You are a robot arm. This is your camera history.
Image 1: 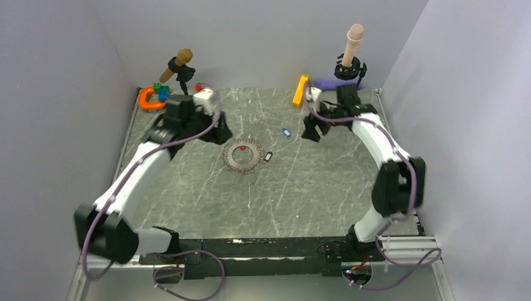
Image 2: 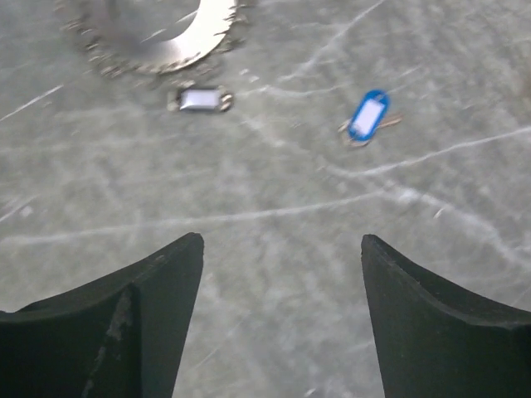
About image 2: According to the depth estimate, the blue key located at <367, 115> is 30.1 cm from the camera.
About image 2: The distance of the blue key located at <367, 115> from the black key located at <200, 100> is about 14.4 cm.
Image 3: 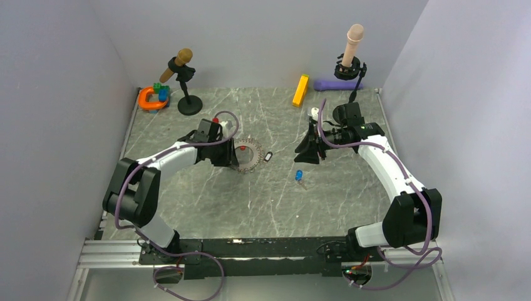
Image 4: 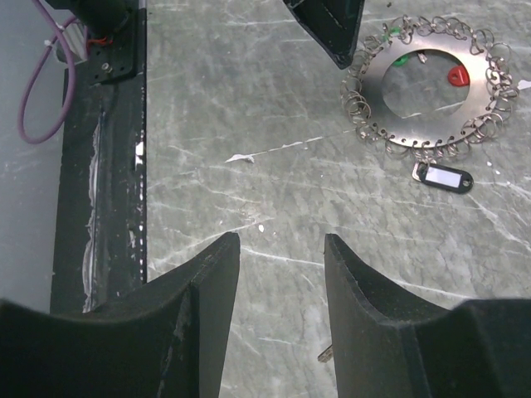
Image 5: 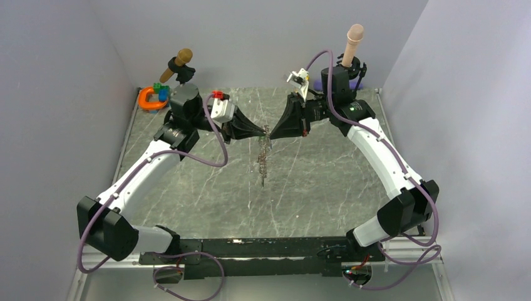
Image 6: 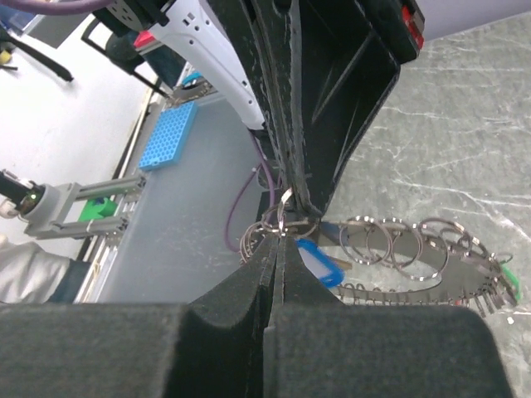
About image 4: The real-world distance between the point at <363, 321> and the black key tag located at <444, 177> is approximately 30.4 cm.
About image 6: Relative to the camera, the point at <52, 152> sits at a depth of 240.6 cm.
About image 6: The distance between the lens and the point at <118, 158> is 283.6 cm.
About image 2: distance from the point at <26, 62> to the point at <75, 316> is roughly 35.4 cm
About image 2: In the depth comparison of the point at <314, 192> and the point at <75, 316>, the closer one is the point at <75, 316>.
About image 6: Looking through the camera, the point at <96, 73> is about 272.3 cm away.
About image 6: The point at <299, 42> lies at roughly 12.9 cm from the camera.
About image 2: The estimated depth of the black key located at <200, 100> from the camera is 31.5 cm.
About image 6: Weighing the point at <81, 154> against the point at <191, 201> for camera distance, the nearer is the point at <191, 201>.
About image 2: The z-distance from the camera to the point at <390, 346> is 10.2 cm.
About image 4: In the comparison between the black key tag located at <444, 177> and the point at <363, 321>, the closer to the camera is the point at <363, 321>.
